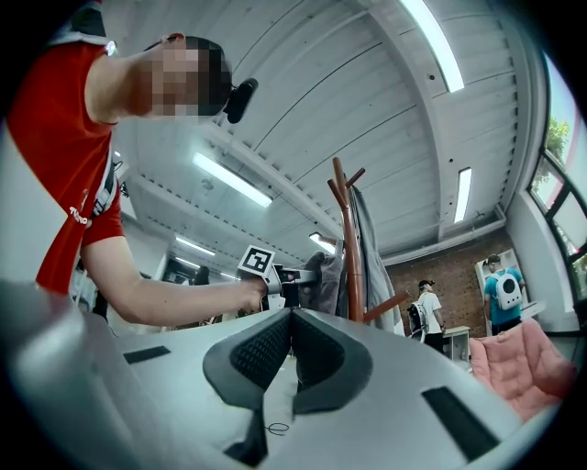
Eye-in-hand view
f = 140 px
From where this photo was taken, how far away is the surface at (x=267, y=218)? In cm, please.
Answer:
about 285.6 cm
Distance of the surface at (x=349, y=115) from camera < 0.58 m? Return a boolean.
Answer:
false
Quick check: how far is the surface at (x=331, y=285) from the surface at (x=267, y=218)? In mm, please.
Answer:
about 2707 mm
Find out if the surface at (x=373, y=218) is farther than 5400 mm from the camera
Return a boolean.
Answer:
false
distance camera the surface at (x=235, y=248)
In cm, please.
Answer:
about 426.1 cm
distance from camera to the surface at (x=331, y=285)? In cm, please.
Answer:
about 25.9 cm
